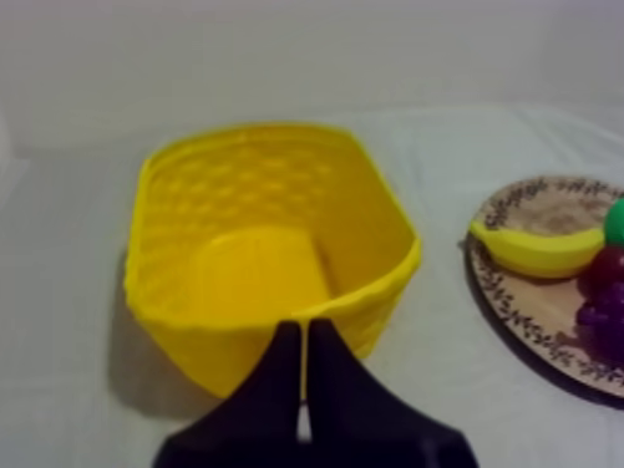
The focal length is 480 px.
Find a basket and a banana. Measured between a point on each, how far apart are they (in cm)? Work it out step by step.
Basket: pixel (275, 240), depth ≈ 48.6 cm
Banana: pixel (554, 257), depth ≈ 39.7 cm
Offset across the image ≈ 25.9 cm
Depth offset = 48.6 − 39.7 = 8.9 cm
Straight-line distance = √(offset across the image² + depth offset²) = √(25.9² + 8.9²) = 27.4 cm
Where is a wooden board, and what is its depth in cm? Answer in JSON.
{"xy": [546, 205], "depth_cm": 50.3}
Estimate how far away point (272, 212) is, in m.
0.490
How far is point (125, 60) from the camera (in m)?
0.614
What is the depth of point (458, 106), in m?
0.718
